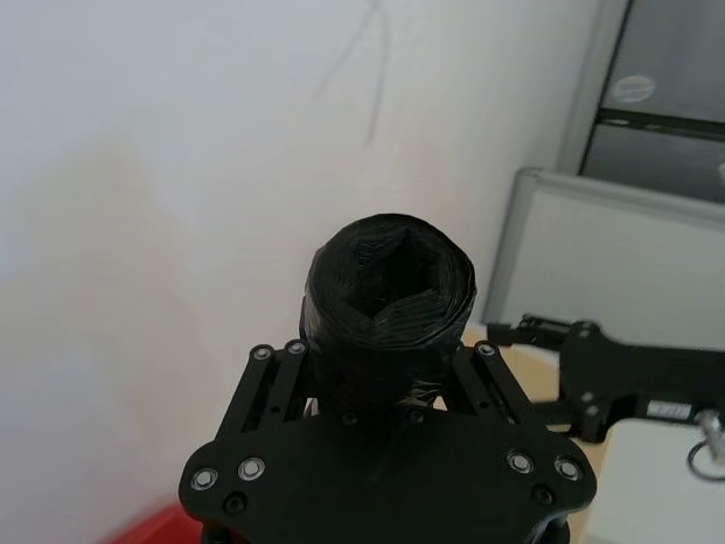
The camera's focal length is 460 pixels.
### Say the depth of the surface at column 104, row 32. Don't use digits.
One hundred ninety-nine millimetres.

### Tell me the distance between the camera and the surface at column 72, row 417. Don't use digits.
Two hundred fifty-one millimetres.

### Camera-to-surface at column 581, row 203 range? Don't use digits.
Seven hundred forty-four millimetres.

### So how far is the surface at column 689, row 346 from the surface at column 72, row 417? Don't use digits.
Eight hundred sixty millimetres.

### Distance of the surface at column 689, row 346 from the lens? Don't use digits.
Seven hundred fifty-three millimetres.

